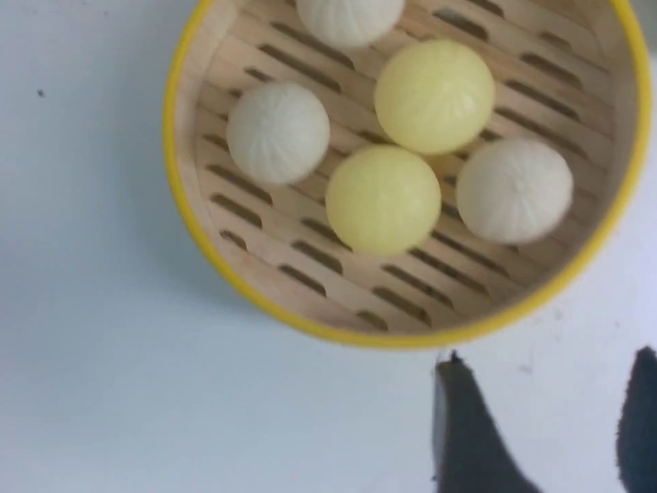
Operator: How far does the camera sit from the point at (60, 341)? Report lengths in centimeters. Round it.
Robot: roughly 37cm
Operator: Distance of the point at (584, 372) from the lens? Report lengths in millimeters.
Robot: roughly 343mm
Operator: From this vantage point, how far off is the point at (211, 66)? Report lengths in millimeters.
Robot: roughly 320mm
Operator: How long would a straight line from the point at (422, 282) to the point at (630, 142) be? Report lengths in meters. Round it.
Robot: roughly 0.11m
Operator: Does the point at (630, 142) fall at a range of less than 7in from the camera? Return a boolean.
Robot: false
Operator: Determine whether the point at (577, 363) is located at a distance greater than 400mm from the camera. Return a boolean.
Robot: false
